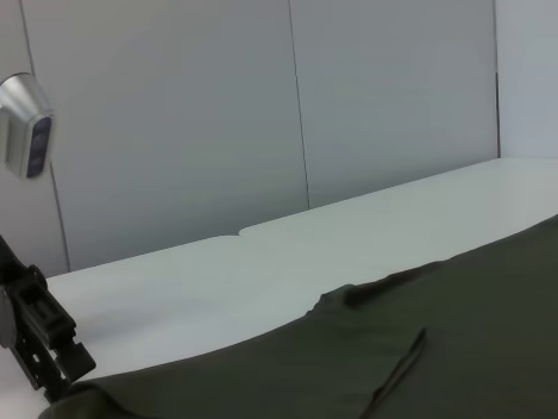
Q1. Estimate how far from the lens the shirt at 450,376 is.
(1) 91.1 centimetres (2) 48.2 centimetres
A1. (2) 48.2 centimetres

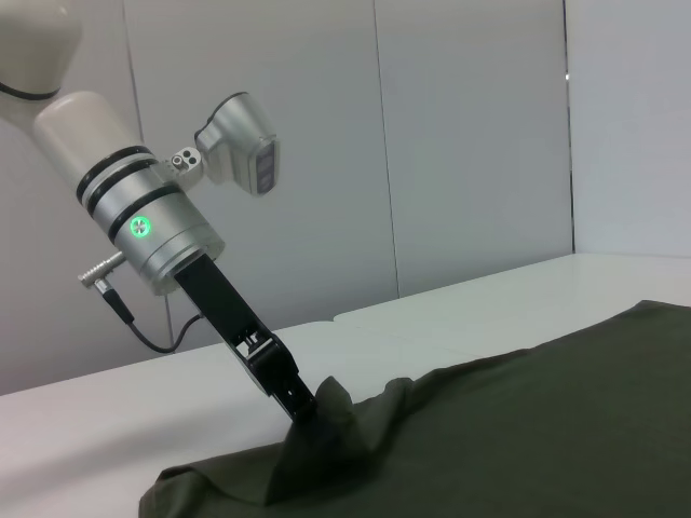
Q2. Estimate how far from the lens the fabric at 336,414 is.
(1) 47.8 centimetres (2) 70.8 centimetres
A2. (1) 47.8 centimetres

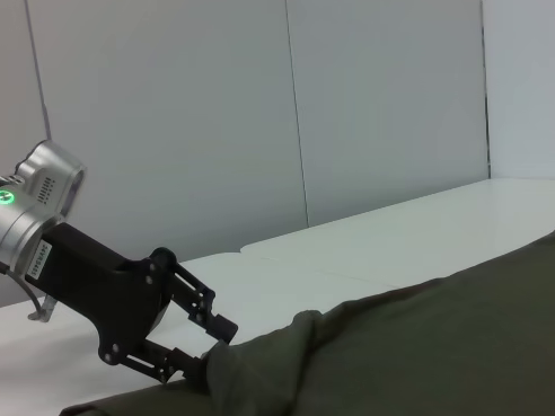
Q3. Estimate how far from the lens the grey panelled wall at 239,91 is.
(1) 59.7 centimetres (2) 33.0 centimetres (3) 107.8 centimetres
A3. (3) 107.8 centimetres

